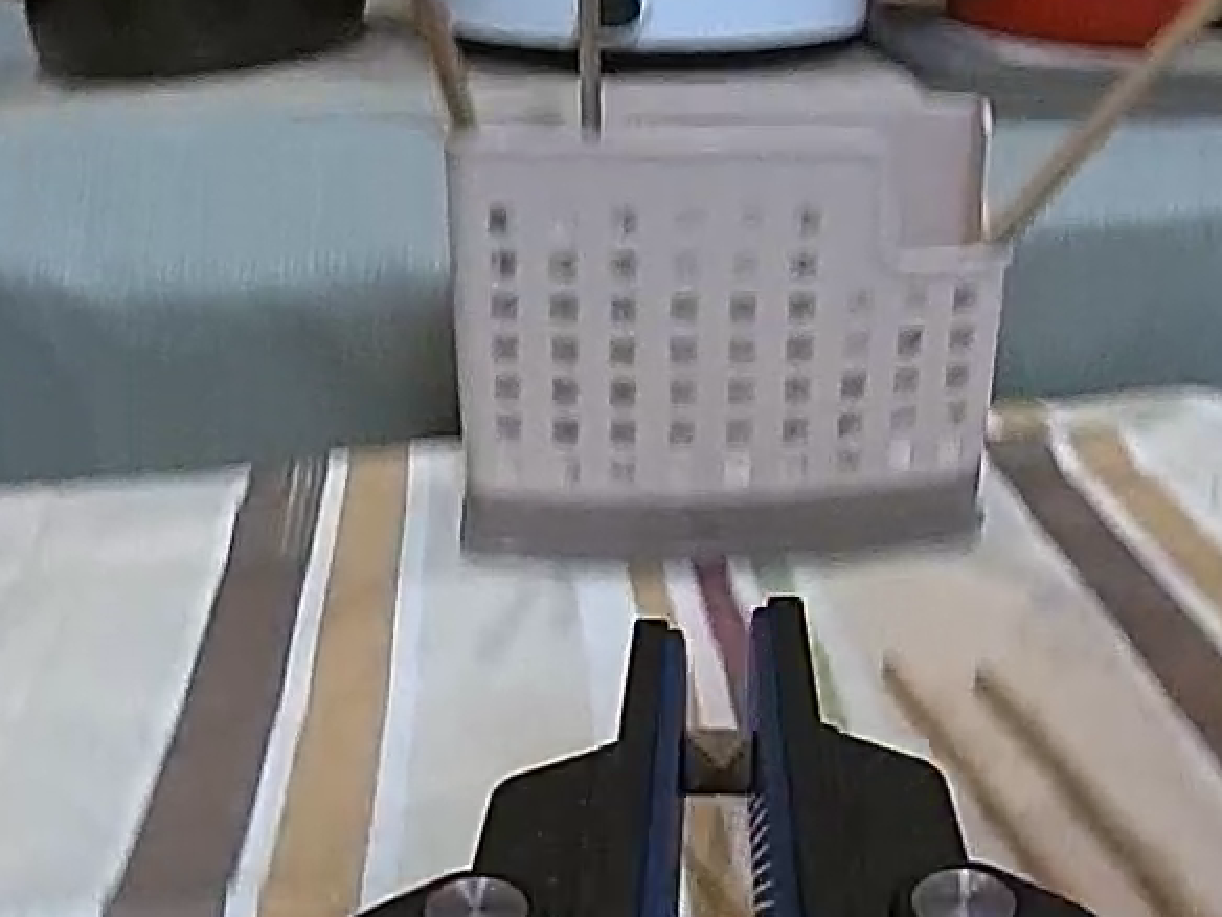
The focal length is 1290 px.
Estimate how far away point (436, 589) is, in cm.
41.2
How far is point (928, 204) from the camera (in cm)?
42.8
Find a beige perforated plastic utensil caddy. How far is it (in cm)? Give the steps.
Pixel: (722, 333)
Edge pixels: (457, 325), (1001, 305)
Apparent span = √((1001 − 457)² + (325 − 305)²) = 544 px
Real span ≈ 17.9 cm
Depth = focal length × real span ÷ apparent span = 1290 × 17.9 ÷ 544 = 42.4 cm
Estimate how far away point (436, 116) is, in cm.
61.3
